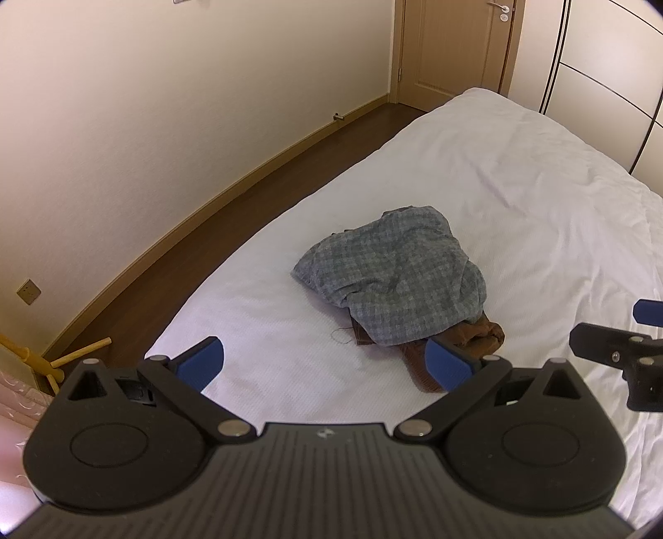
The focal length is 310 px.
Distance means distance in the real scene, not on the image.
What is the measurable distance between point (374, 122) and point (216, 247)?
1398mm

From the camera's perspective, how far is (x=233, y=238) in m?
1.339

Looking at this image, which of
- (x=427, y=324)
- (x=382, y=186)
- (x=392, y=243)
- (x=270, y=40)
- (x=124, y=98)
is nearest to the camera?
(x=427, y=324)

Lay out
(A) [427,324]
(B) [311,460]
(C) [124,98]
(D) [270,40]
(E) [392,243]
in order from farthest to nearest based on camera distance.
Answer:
(D) [270,40]
(C) [124,98]
(E) [392,243]
(A) [427,324]
(B) [311,460]

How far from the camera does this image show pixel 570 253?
487 mm

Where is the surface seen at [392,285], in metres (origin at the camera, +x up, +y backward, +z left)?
(-0.026, -0.395, -0.088)

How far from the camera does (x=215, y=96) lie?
3.507 ft

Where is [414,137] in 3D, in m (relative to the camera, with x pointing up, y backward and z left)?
(0.334, -0.727, -0.233)

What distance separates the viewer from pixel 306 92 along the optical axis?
1.478 meters

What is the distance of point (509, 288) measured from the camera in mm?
458

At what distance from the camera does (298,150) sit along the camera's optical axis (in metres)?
1.692

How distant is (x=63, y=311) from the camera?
90.9 centimetres

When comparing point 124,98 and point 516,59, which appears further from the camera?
point 516,59

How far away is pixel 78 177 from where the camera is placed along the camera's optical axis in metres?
0.767

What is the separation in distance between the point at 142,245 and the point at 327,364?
113.2cm

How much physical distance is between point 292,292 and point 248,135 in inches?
45.82

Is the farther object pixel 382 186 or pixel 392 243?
pixel 382 186

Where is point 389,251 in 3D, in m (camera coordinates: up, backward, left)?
(0.021, -0.441, -0.093)

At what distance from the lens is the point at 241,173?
144.6 centimetres

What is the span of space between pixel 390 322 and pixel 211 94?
1157 mm

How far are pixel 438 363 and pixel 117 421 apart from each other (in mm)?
118

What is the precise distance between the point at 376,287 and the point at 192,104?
1073 mm

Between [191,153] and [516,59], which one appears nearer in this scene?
[191,153]
